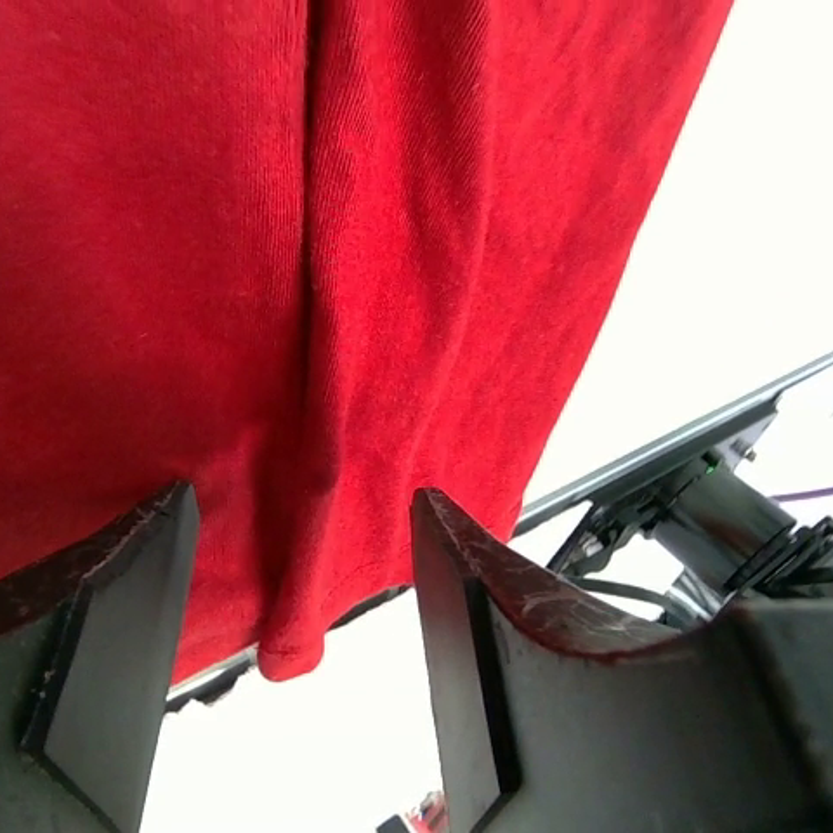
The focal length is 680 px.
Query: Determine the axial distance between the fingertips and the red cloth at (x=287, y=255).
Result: 0.7 in
